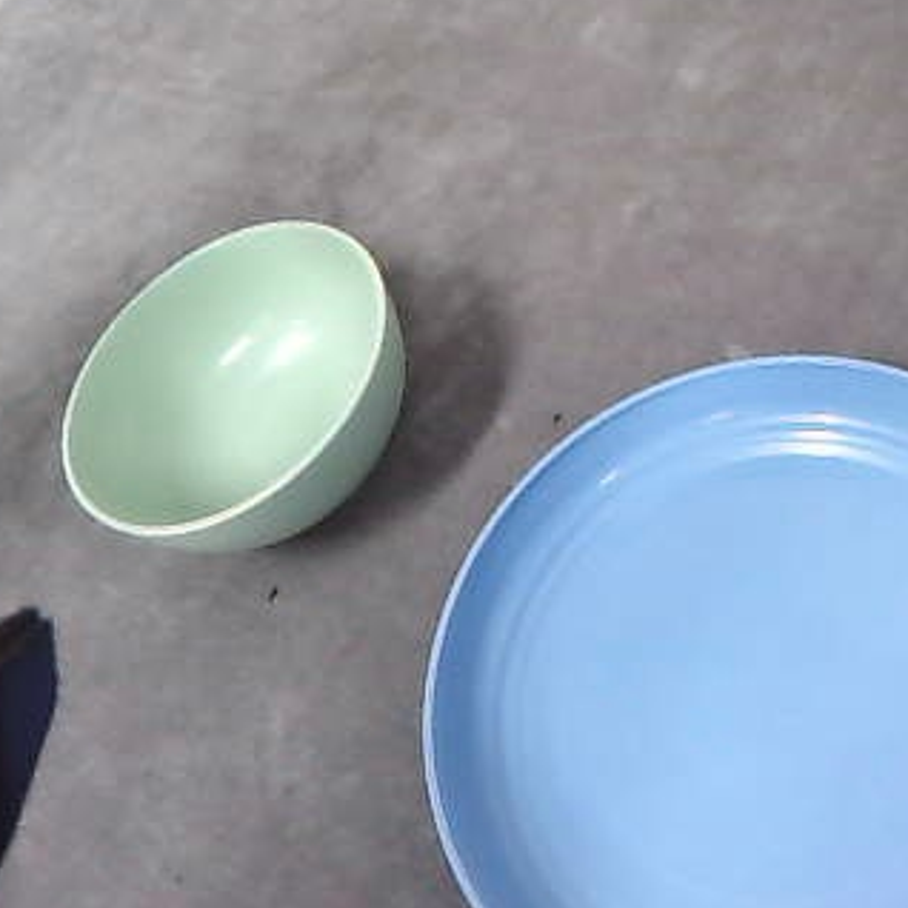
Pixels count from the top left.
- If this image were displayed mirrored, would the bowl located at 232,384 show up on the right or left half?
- Right
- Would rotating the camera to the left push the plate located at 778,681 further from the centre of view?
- Yes
